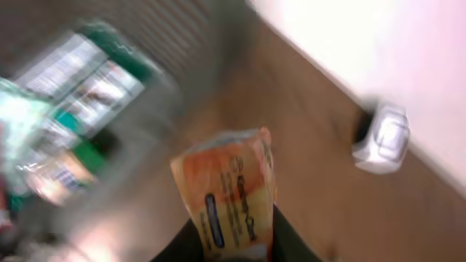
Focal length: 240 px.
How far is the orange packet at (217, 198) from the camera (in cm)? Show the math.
Physical size ≈ 2.5 cm
Opposite edges: (184, 202), (273, 193)
Apparent size = √((273 − 184)² + (202 − 193)²) = 89 px
Distance = focal length × physical size ÷ apparent size = 240 × 2.5 ÷ 89 = 6.7 cm
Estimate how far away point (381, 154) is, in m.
0.53
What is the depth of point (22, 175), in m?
0.34
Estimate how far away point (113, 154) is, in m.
0.39
